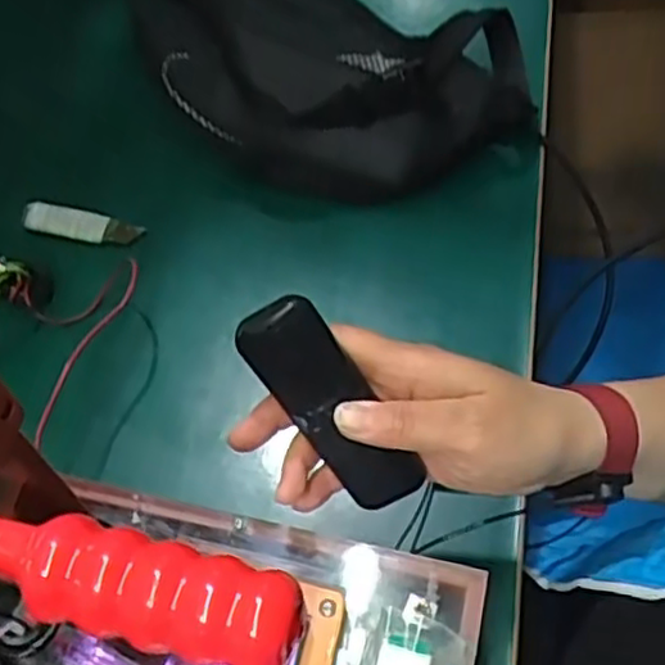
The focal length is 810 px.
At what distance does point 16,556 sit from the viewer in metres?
0.15

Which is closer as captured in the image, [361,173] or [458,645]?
[458,645]

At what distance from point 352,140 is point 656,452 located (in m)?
0.31

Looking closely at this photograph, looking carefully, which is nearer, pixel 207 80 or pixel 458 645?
pixel 458 645

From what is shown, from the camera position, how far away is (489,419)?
337 millimetres

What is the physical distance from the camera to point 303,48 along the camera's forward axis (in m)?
0.57

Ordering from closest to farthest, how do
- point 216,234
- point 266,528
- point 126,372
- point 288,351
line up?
point 288,351
point 266,528
point 126,372
point 216,234

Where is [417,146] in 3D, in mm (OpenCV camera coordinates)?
(61, -133, 586)

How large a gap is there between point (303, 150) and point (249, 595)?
1.545 ft

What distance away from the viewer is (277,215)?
0.60 m

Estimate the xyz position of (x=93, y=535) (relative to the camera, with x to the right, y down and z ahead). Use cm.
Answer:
(-4.6, 3.9, 15.5)

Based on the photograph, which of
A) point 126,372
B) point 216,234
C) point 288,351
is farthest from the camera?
point 216,234

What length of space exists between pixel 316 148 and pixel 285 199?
1.72 inches

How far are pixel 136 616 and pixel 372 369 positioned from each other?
0.708 feet

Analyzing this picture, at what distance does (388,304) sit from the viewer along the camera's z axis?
1.859ft

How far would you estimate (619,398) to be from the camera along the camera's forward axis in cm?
37.5

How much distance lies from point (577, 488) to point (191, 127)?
14.41 inches

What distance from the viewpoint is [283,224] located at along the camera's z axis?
1.964ft

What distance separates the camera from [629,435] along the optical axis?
0.37m

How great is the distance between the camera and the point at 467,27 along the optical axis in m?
0.61

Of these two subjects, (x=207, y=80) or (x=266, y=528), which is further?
(x=207, y=80)

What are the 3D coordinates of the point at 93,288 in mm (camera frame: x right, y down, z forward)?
(-168, -31, 572)

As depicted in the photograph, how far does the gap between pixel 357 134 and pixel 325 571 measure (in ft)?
1.05
